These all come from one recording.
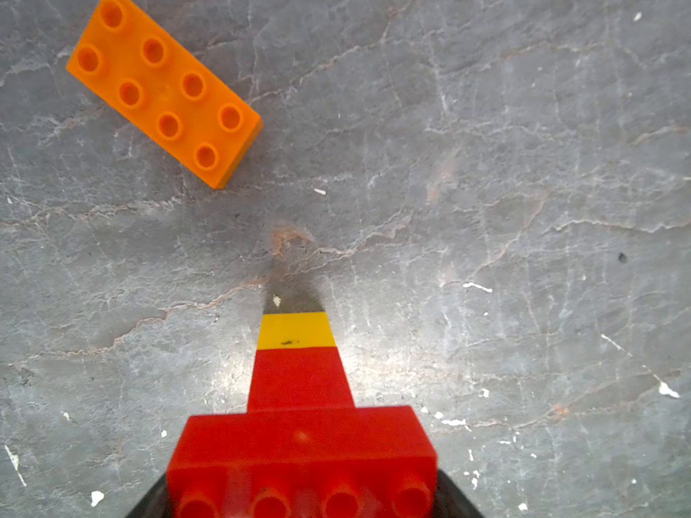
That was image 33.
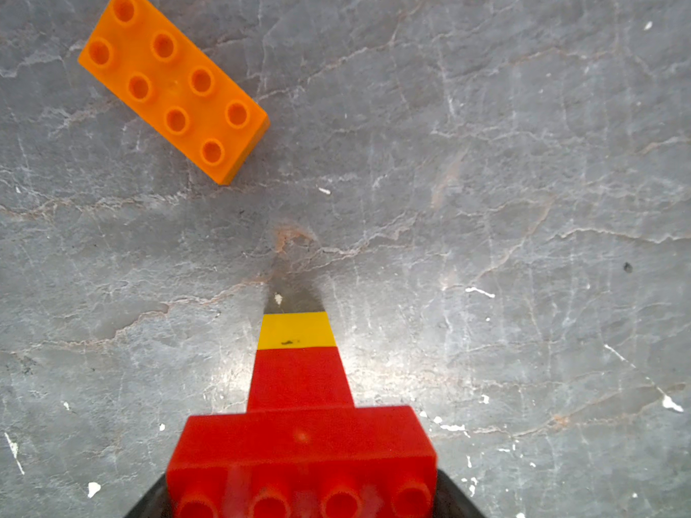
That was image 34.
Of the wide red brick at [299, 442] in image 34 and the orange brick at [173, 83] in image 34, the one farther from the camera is the orange brick.
